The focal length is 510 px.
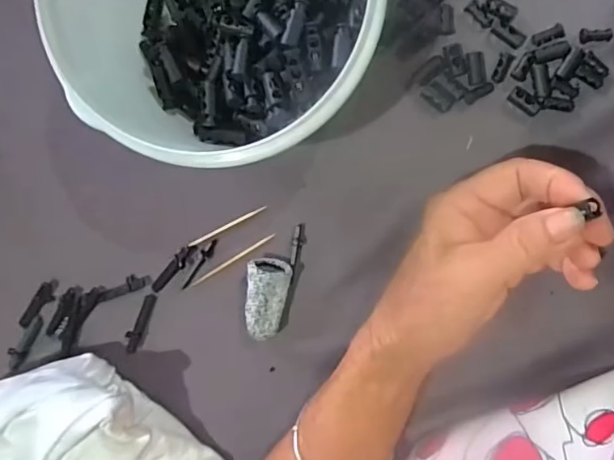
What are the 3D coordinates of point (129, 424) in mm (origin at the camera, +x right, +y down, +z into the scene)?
(-97, 108, 320)

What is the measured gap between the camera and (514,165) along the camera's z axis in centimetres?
23.4

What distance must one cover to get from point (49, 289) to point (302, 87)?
0.222m

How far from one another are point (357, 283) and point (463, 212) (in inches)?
3.68

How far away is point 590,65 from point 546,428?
0.193 meters

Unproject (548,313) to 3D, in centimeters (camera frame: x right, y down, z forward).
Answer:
(14.0, 4.8, 28.2)

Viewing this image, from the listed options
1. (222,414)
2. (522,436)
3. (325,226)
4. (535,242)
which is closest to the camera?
(535,242)

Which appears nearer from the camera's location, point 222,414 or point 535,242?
point 535,242

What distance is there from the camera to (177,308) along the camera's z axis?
340mm

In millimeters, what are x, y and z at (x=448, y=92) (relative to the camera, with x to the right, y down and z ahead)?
(81, -79, 275)

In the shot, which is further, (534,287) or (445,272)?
(534,287)

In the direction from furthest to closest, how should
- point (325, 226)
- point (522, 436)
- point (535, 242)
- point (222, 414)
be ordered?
1. point (222, 414)
2. point (325, 226)
3. point (522, 436)
4. point (535, 242)

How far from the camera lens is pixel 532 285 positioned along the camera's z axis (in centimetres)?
28.5

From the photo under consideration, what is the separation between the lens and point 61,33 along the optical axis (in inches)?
10.01

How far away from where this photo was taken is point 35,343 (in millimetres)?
365

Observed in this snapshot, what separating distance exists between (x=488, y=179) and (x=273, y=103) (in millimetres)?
111

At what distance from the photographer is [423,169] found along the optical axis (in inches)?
11.52

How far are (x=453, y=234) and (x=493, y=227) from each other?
2.1 cm

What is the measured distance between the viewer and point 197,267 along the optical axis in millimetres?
331

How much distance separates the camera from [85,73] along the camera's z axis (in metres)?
0.261

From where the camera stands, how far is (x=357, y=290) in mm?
312

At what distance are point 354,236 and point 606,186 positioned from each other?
14.6 cm

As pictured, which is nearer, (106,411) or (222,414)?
(106,411)
